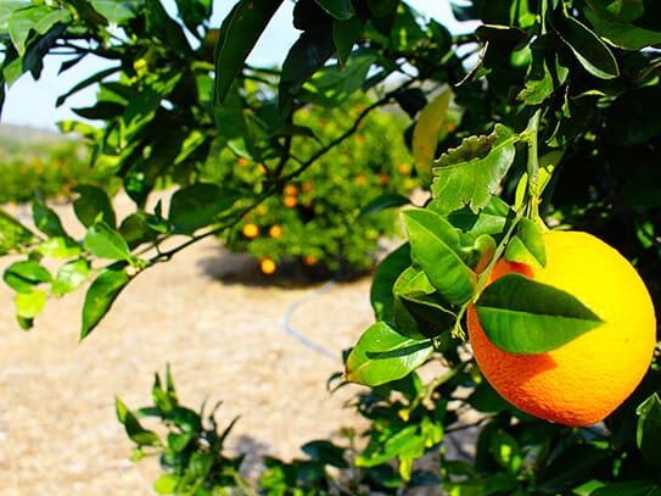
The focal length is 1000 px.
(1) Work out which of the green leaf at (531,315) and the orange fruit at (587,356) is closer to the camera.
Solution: the green leaf
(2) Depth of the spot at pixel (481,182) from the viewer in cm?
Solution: 41.5 centimetres
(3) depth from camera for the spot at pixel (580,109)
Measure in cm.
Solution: 46.7 centimetres
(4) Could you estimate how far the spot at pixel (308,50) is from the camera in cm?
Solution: 49.5 centimetres
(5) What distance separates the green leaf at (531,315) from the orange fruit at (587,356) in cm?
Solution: 7.0 centimetres
